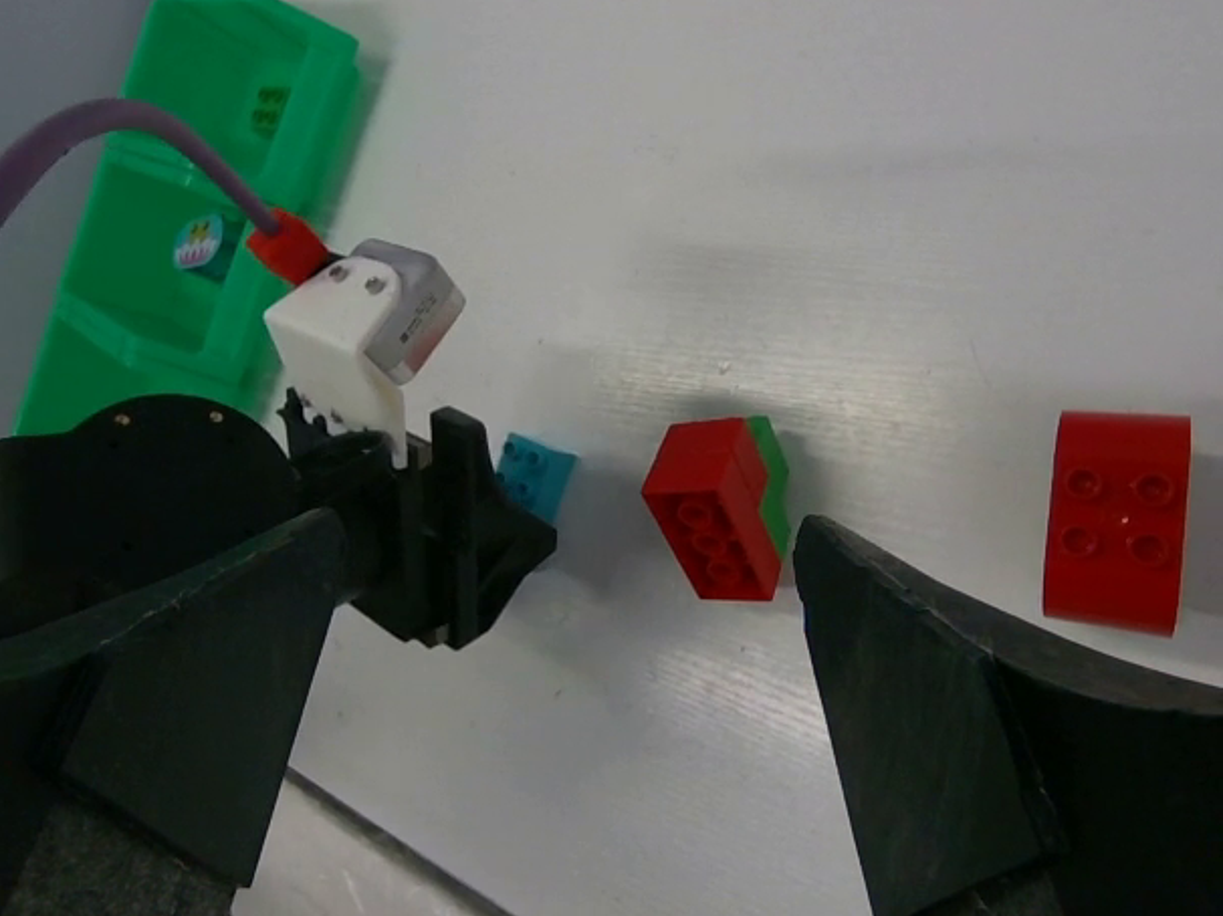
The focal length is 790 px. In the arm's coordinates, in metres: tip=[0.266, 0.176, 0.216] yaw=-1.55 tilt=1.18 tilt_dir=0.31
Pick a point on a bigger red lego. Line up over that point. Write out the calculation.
Bigger red lego: at (1123, 467)
Spot straight below the gripper: (879, 570)
Gap right in the image ≈ 0.087 m
Gap up in the image ≈ 0.023 m
Image right, in the arm's axes = (cos(yaw), sin(yaw)) = (cos(-1.55), sin(-1.55)) = (0.021, -1.000)
Image up, in the arm's axes = (-sin(yaw), cos(yaw)) = (1.000, 0.021)
Move = gap right * image right + gap up * image up = 0.087 * (0.021, -1.000) + 0.023 * (1.000, 0.021) = (0.025, -0.087) m
Goal = tip + move = (0.266, 0.176) + (0.025, -0.087) = (0.291, 0.089) m
Distance to move = sqrt(0.025^2 + (-0.087)^2) = 0.091 m
Lined up to begin with (within 0.02 m)? 0.091 >= 0.02, so no
